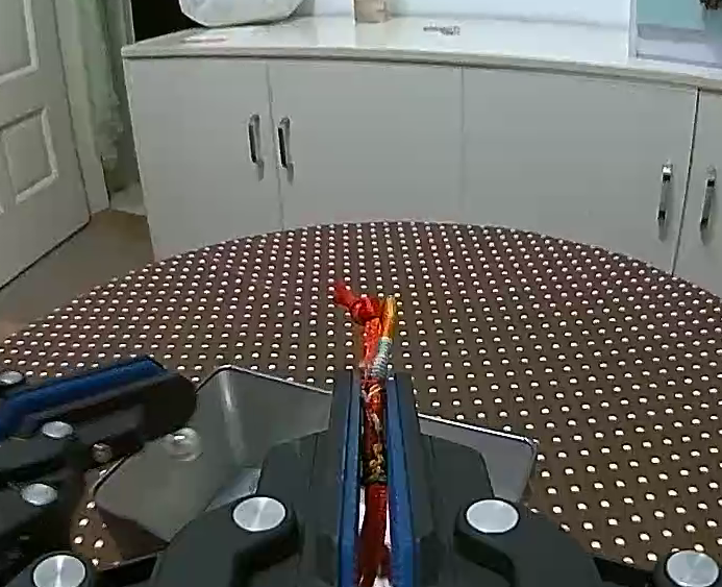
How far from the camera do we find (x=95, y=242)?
7.270 feet

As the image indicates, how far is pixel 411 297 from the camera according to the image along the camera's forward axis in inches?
17.83

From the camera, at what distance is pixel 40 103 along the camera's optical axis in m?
2.022

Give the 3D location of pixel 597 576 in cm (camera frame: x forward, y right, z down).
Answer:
(6.8, 2.8, 3.4)

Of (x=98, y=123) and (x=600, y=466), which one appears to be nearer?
(x=600, y=466)

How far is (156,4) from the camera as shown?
7.386ft

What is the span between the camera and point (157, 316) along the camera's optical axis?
0.442 meters

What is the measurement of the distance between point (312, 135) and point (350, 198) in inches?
5.41

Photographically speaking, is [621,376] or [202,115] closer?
[621,376]

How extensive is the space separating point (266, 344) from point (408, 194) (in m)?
0.757

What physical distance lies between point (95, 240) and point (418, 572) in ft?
7.829

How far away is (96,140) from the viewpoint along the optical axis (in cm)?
233.7

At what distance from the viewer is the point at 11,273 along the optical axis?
6.572ft

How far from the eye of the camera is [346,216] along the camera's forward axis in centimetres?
120.8

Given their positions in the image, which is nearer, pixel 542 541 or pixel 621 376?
pixel 542 541

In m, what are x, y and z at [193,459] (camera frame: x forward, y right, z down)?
(0.269, -0.073, 0.073)

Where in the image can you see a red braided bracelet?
[370,343]

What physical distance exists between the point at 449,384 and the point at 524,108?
70.7 cm
